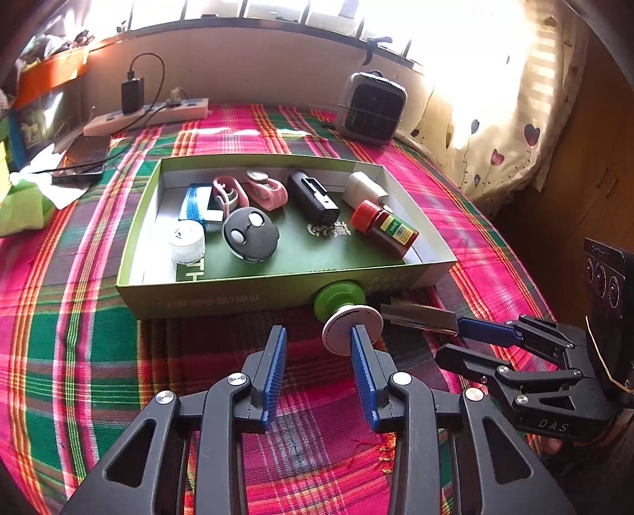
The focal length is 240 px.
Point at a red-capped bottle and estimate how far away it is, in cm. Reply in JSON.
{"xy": [388, 231], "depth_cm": 19.5}
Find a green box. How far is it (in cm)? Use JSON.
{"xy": [148, 287], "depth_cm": 10.1}
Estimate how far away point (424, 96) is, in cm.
49.0
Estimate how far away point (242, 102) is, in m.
0.446
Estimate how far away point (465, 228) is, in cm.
30.6
